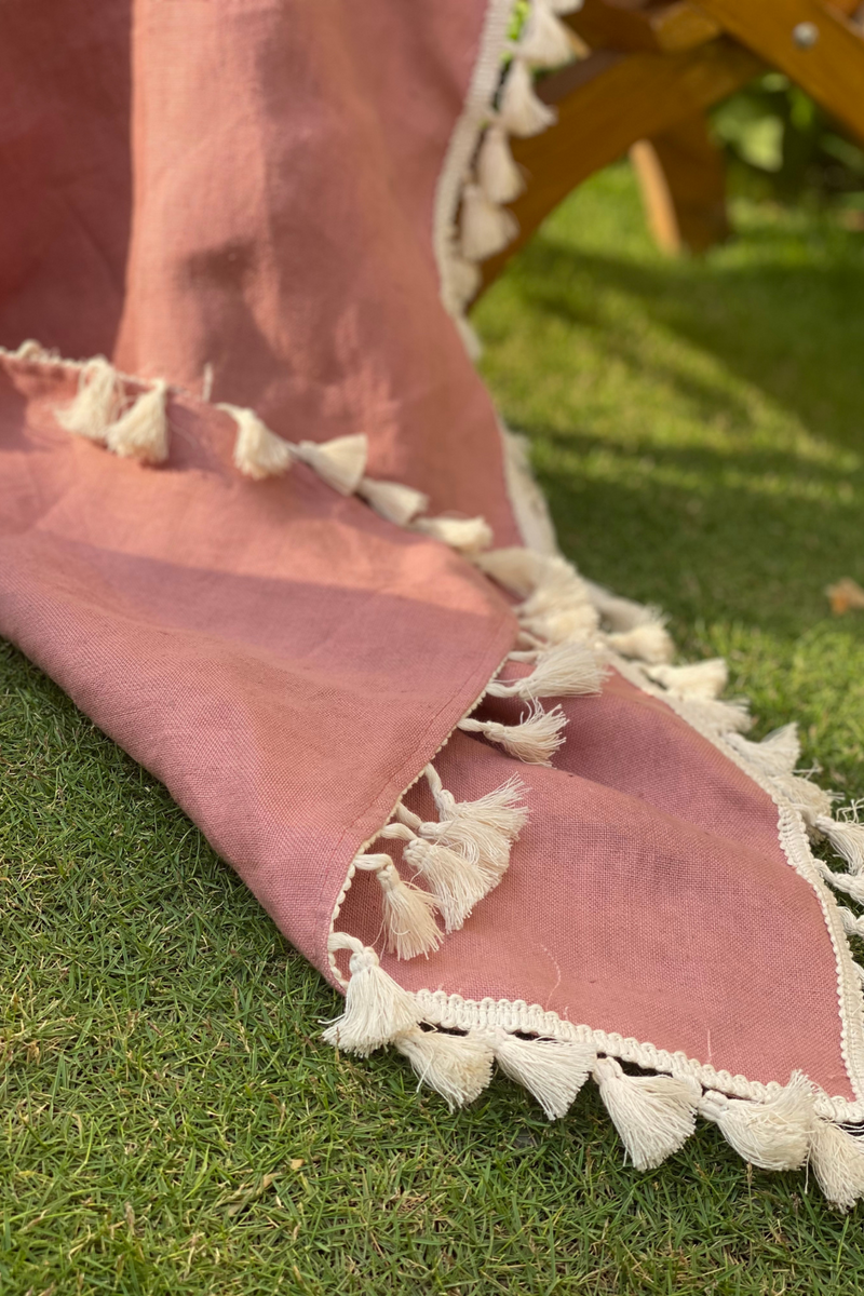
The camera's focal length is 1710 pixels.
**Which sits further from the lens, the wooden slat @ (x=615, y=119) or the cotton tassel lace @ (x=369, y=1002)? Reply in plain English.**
The wooden slat.

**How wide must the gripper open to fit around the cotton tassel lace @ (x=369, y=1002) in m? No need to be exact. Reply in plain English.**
Just about 0.03 m.

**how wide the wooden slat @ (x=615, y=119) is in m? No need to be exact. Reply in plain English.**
It measures about 0.05 m.

